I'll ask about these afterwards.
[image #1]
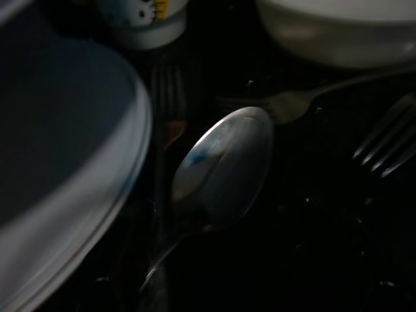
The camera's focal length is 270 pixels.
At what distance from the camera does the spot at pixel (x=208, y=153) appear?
12.7 centimeters
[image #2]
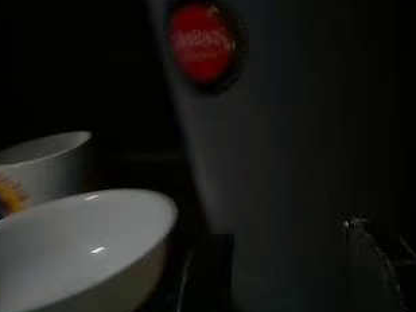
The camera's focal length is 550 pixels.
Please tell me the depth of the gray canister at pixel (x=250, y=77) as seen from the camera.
25.0 centimeters
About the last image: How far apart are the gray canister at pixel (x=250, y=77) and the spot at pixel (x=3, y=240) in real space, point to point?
24.6 centimeters
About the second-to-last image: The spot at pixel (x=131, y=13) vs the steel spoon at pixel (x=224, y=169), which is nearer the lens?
the steel spoon at pixel (x=224, y=169)
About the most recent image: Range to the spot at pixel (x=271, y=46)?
24.3 centimeters
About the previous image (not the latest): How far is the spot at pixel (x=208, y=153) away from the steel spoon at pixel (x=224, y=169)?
1.2 centimeters
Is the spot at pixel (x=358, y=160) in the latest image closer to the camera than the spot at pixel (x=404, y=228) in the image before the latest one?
nope
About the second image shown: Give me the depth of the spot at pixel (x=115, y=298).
30.7 centimeters
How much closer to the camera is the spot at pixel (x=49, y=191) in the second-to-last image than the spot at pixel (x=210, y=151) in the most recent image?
15.2 centimeters
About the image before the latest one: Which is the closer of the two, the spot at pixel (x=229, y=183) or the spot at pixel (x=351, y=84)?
the spot at pixel (x=229, y=183)
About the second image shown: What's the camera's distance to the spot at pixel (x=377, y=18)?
25.8 centimeters
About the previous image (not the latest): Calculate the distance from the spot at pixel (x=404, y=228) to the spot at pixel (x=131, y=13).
20.9 centimeters
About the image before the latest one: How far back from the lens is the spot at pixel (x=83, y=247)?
11.4 centimeters
